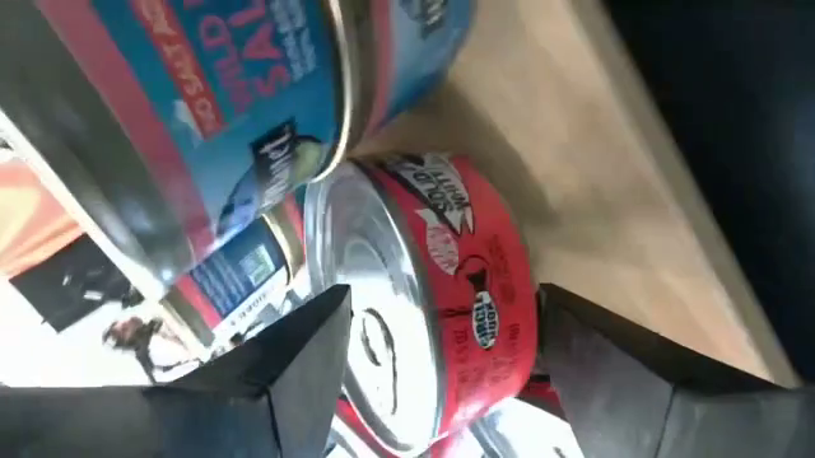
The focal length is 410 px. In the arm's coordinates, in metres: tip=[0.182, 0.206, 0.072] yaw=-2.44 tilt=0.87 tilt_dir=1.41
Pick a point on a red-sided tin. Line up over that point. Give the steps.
Red-sided tin: at (465, 286)
Spot straight below the gripper: (448, 304)
Gap right in the picture ~ 0.005 m
Gap up in the picture ~ 0.015 m
Picture right, in the arm's axes = (cos(yaw), sin(yaw)) = (cos(-2.44), sin(-2.44)) = (-0.764, -0.645)
Picture up, in the arm's axes = (-sin(yaw), cos(yaw)) = (0.645, -0.764)
Move = gap right * picture right + gap up * picture up = 0.005 * (-0.764, -0.645) + 0.015 * (0.645, -0.764) = (0.006, -0.015) m
New position = tip + move = (0.182, 0.206) + (0.006, -0.015) = (0.188, 0.191) m
Length of the move = sqrt(0.006**2 + (-0.015)**2) = 0.016 m
Lined up before moving (within 0.02 m)? 0.016 < 0.02, so yes
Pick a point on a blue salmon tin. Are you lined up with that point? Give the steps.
Blue salmon tin: at (293, 76)
Spot straight below the gripper: (448, 304)
Gap right in the picture ~ -0.024 m
Gap up in the picture ~ 0.063 m
Picture right, in the arm's axes = (cos(yaw), sin(yaw)) = (cos(-2.44), sin(-2.44)) = (-0.764, -0.645)
Picture up, in the arm's axes = (-sin(yaw), cos(yaw)) = (0.645, -0.764)
Move = gap right * picture right + gap up * picture up = -0.024 * (-0.764, -0.645) + 0.063 * (0.645, -0.764) = (0.059, -0.033) m
New position = tip + move = (0.182, 0.206) + (0.059, -0.033) = (0.241, 0.173) m
Length of the move = sqrt(0.059**2 + (-0.033)**2) = 0.068 m
Lined up (within 0.02 m)? 0.068 >= 0.02, so no
